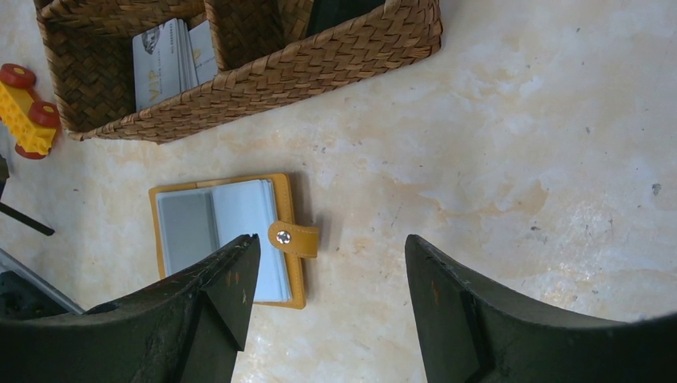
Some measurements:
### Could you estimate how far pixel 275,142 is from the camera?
approximately 26.8 centimeters

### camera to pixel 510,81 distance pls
approximately 20.0 centimeters

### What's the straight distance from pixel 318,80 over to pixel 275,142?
approximately 7.0 centimeters

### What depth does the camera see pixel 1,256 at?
approximately 45.2 centimeters

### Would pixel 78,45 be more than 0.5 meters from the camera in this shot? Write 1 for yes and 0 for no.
0

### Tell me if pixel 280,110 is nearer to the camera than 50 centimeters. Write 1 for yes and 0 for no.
1

